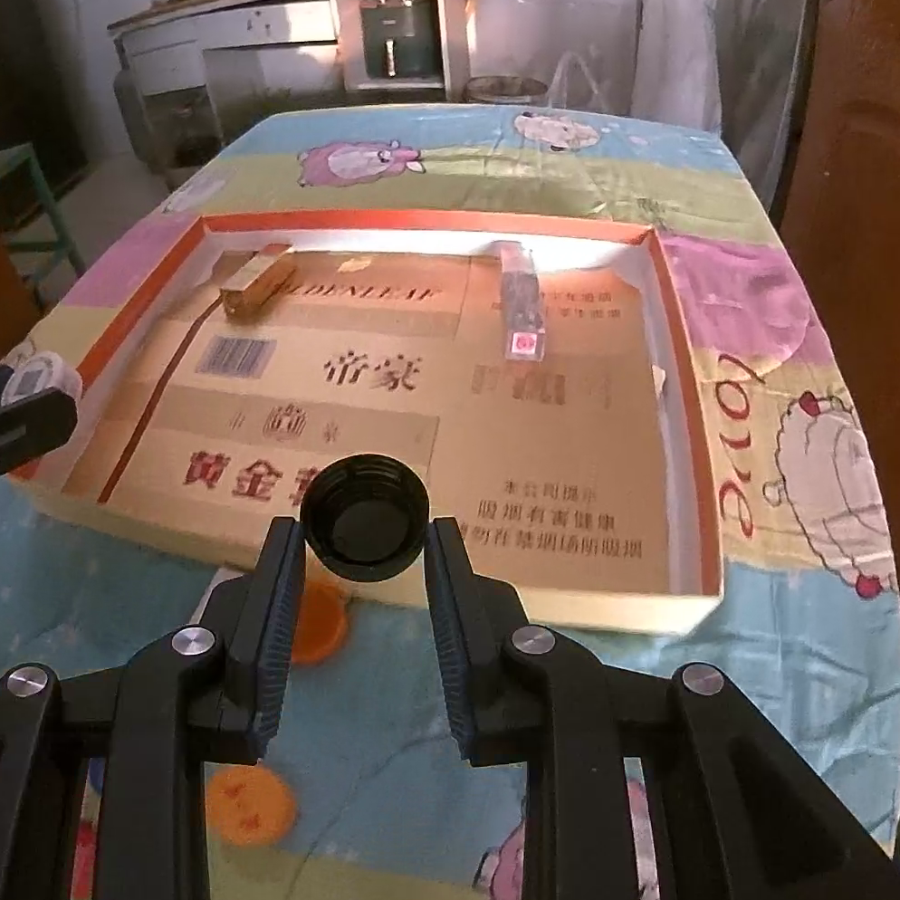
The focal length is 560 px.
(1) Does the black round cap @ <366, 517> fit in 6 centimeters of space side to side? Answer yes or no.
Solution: Yes
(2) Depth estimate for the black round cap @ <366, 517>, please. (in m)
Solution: About 0.127 meters
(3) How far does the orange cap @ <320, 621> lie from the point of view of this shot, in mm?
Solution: About 186 millimeters
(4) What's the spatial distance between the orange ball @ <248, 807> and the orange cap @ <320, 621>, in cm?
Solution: About 7.3 centimeters
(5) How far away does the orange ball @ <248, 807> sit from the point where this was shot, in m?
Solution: About 0.139 meters
